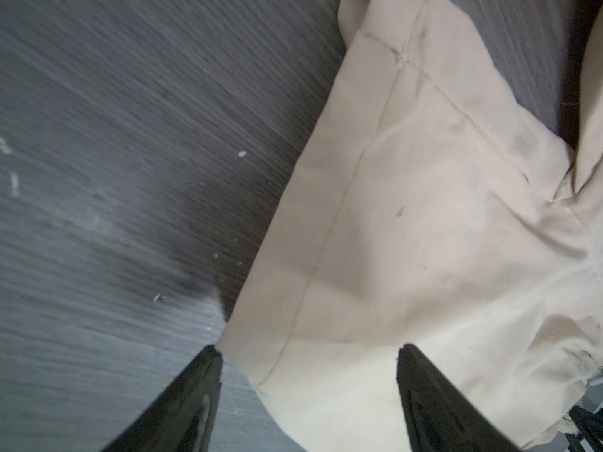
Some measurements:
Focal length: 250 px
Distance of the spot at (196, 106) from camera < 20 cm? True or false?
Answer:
True
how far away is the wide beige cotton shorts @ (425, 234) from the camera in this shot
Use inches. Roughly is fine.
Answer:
5 in, roughly.
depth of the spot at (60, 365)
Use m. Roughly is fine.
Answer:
Estimated at 0.10 m.
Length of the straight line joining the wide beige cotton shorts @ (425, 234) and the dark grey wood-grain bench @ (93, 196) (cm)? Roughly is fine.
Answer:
~14 cm
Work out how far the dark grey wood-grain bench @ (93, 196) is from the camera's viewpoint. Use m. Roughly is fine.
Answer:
Close to 0.09 m.
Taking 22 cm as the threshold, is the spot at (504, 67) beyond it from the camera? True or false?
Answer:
False
